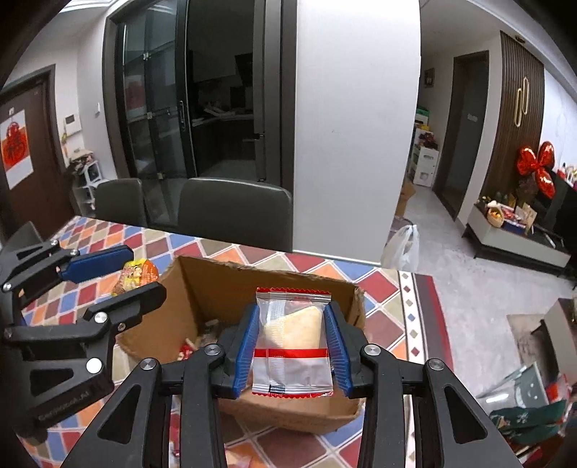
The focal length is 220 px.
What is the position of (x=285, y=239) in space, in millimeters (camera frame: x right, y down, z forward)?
(-17, -20, 551)

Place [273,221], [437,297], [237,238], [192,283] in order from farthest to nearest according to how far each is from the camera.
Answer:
[237,238]
[273,221]
[437,297]
[192,283]

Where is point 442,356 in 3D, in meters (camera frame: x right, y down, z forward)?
(0.258, 0.187, 0.284)

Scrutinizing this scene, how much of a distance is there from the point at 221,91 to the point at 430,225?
342.8 cm

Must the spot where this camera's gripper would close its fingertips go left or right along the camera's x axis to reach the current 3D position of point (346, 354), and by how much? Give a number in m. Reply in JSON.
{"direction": "right", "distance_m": 0.019}

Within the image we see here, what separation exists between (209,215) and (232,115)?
280.2 cm

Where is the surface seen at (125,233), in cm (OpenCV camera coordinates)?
(-52.7, -4.7, 56.1)

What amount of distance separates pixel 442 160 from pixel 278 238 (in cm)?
302.6

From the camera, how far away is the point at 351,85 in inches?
31.73

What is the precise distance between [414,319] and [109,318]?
433 millimetres

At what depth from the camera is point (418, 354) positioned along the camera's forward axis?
0.299 metres

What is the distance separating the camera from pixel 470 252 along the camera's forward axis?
5.345ft

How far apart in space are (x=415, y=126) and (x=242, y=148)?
270.2 centimetres

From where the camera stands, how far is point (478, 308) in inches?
45.23

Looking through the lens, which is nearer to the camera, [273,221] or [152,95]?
[273,221]

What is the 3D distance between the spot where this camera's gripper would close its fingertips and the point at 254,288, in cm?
14.7

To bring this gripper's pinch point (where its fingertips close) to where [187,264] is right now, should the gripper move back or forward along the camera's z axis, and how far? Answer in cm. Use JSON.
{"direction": "forward", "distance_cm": 14.0}

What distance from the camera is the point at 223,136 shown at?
114.89 inches

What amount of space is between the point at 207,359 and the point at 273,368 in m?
0.044

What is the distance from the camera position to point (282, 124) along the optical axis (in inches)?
39.69

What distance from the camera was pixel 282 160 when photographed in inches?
44.67

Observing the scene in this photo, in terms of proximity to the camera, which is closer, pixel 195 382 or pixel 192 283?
pixel 195 382

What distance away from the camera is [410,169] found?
2.923 meters

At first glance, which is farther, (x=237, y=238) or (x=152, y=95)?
(x=152, y=95)

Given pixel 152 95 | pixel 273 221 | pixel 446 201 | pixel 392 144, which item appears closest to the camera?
pixel 273 221

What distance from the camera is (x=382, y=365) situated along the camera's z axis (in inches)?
2.49

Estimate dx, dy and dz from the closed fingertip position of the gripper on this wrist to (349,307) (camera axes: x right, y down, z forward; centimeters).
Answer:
(6.7, 3.4, 12.0)
